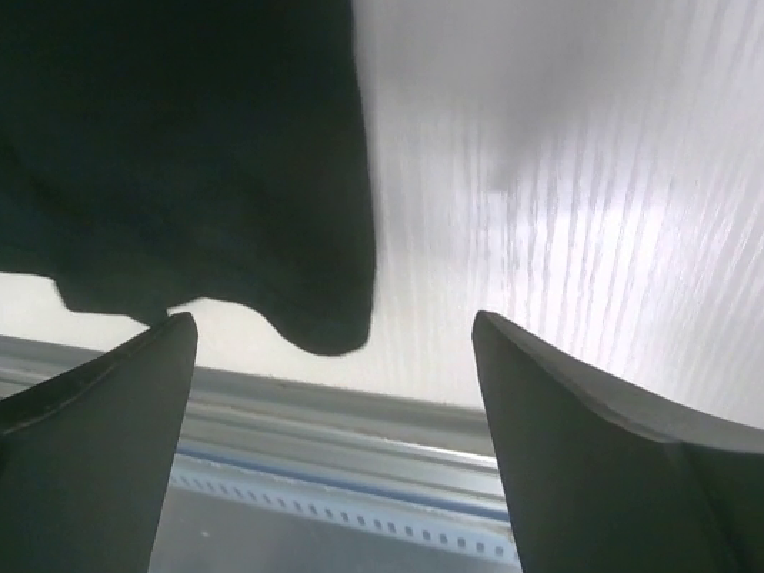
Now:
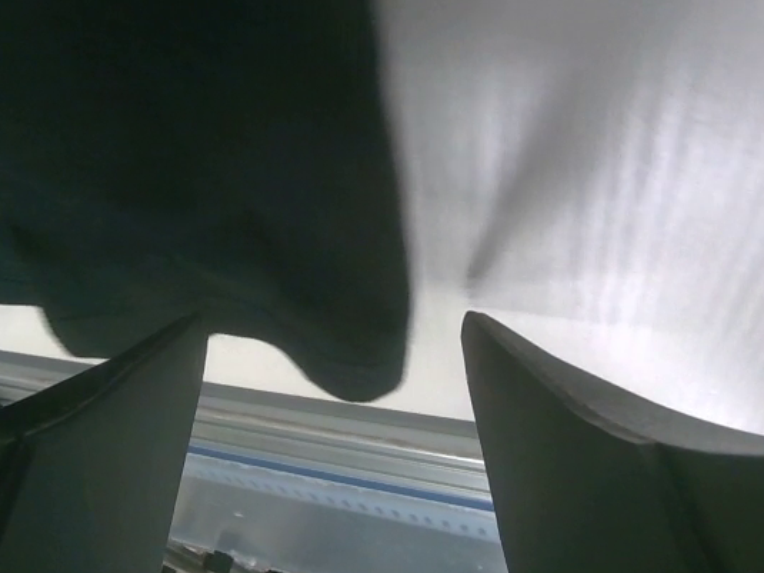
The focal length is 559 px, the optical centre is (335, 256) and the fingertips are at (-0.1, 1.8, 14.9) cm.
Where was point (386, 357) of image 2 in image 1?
[355, 310]
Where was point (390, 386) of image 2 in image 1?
[356, 344]
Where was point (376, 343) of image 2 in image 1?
[345, 297]
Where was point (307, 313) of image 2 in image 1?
[288, 266]
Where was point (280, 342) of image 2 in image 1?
[258, 304]
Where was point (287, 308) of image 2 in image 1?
[271, 262]
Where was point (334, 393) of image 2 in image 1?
[309, 350]
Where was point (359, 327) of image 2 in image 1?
[332, 280]
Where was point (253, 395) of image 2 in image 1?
[230, 380]
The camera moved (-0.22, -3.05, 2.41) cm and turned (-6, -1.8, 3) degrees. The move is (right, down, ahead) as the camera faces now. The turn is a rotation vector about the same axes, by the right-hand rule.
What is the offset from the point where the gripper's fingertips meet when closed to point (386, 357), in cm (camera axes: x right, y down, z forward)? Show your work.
Match in image 1: (355, 310)
Lens distortion: small
Without the rotation = (355, 310) rotated by (6, 1.8, -3) degrees = (374, 250)
Parallax in y = 250 - 357 = -107 px
Pixels from centre = 250 - 256 = -6 px
Depth = (focal length * move down - pixels from centre * move ahead) / parallax = (559 * (-3.05) - (-6) * 2.41) / (-107) = (-1704.95 - (-14.46)) / (-107) = -1690.49 / (-107) = 15.8 cm
Right of the camera = (x - centre x) * depth / focal length = (386 - 335) * 15.8 / 559 = 1.4 cm
Down from the camera = (y - centre y) * depth / focal length = (357 - 256) * 15.8 / 559 = 2.9 cm
From the fingertips = (right, down, depth) - fingertips = (1.4, 2.9, 15.8) - (-0.1, 1.8, 14.9) = (1.5, 1.1, 0.9) cm
Is that point where the fingertips would close? maybe
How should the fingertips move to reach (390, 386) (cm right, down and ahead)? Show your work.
Match in image 1: (356, 344)
Lens distortion: small
Without the rotation = (356, 344) rotated by (6, 1.8, -3) degrees = (376, 283)
Parallax in y = 283 - 386 = -103 px
Pixels from centre = 283 - 256 = 27 px
Depth = (focal length * move down - pixels from centre * move ahead) / parallax = (559 * (-3.05) - 27 * 2.41) / (-103) = (-1704.95 - 65.07) / (-103) = -1770.02 / (-103) = 17.2 cm
Right of the camera = (x - centre x) * depth / focal length = (390 - 335) * 17.2 / 559 = 1.7 cm
Down from the camera = (y - centre y) * depth / focal length = (386 - 256) * 17.2 / 559 = 4.0 cm
From the fingertips = (right, down, depth) - fingertips = (1.7, 4.0, 17.2) - (-0.1, 1.8, 14.9) = (1.8, 2.2, 2.3) cm
Is that point where the fingertips would close? no
